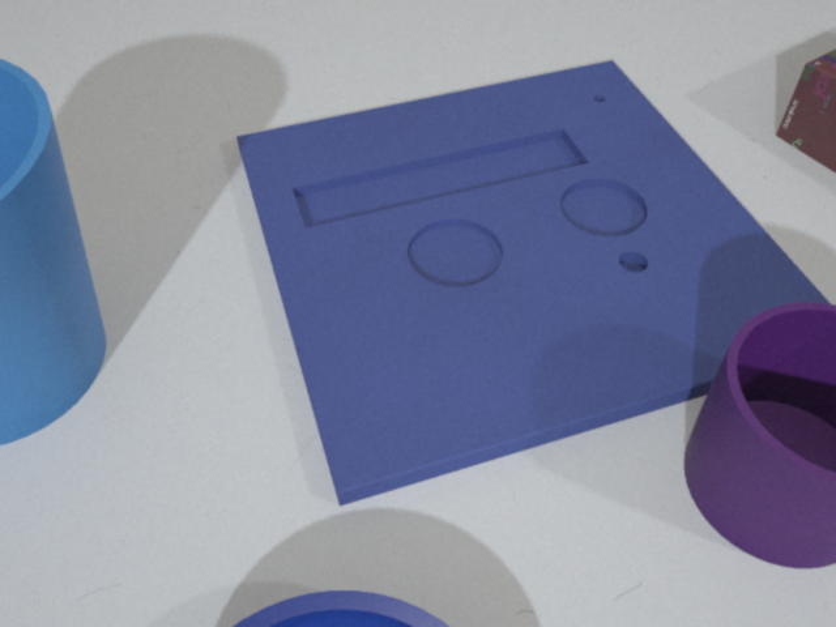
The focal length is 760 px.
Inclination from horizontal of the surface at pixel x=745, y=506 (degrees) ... 88
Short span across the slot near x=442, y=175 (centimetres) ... 2.3
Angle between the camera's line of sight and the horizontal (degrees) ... 50
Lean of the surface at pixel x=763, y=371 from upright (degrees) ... 2
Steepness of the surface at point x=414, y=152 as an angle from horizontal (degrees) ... 0
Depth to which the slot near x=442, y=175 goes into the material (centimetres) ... 0.5
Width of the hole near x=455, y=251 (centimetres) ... 3.3
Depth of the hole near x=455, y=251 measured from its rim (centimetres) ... 0.3
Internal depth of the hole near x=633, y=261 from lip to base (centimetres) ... 0.5
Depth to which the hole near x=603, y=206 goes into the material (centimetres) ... 0.4
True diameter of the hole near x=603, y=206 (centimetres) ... 3.2
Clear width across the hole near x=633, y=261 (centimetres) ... 1.0
